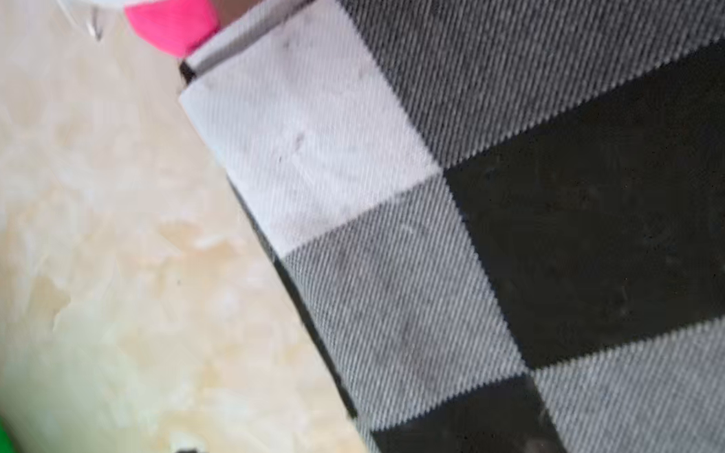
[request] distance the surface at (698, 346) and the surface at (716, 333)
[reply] about 0.6 cm
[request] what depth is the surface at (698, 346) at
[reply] about 15.0 cm
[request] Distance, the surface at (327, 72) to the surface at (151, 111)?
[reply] about 11.7 cm
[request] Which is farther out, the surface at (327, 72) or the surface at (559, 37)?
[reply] the surface at (327, 72)
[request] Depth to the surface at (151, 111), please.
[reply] about 24.2 cm
